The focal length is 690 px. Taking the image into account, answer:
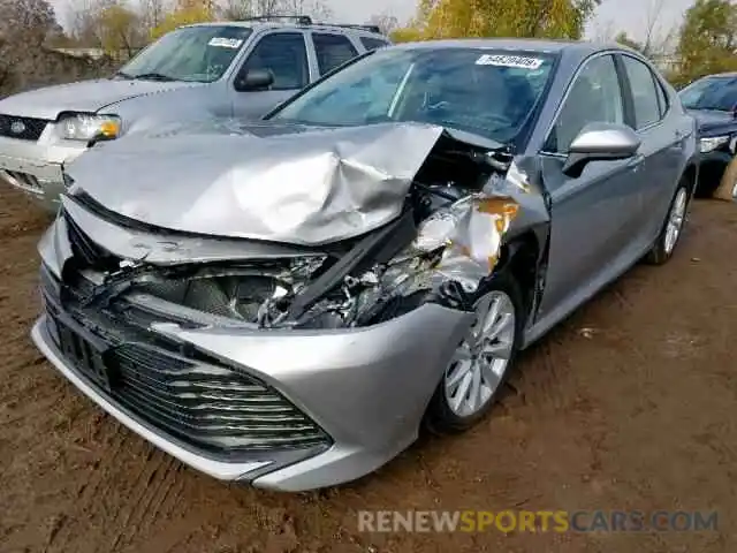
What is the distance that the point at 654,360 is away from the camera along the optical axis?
3760mm

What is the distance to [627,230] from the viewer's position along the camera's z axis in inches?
163

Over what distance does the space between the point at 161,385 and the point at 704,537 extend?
6.39 feet

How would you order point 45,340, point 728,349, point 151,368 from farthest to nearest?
1. point 728,349
2. point 45,340
3. point 151,368

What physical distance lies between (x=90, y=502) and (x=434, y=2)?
51.9 feet

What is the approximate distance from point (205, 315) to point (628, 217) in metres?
2.75

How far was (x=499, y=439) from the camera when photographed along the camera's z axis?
293 cm

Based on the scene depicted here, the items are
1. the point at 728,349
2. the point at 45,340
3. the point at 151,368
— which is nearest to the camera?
the point at 151,368

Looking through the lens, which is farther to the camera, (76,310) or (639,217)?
(639,217)

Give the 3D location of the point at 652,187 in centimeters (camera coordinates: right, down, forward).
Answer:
(181, -57, 437)

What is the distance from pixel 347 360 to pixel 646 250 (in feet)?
11.2

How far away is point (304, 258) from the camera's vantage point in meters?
2.38

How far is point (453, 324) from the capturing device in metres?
2.38

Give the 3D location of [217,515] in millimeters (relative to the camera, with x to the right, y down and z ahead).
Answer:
(-531, 838, 2408)

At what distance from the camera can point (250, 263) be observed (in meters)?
2.38

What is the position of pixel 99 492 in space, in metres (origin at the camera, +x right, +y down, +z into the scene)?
(-0.98, 0.78, 2.50)

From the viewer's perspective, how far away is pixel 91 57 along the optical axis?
14969 millimetres

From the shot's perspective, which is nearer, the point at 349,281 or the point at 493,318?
the point at 349,281

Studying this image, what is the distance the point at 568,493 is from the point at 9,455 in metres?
2.16

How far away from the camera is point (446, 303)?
2.37 metres

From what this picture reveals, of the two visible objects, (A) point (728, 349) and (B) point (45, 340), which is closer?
(B) point (45, 340)

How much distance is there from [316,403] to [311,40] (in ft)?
18.2

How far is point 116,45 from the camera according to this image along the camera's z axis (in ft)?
74.1
